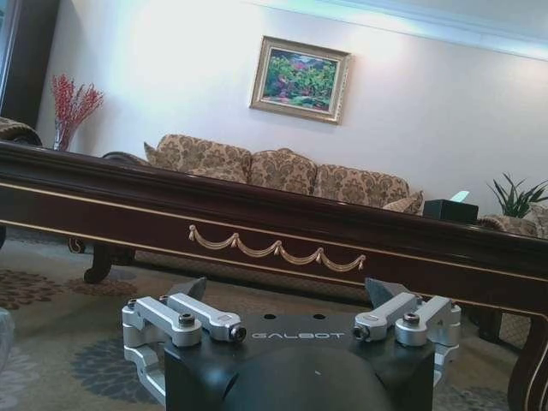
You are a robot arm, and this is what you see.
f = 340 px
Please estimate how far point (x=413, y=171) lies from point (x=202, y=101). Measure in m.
My estimate is 1.94 metres.
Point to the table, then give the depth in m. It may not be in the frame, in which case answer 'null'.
(x=257, y=226), 0.84 metres
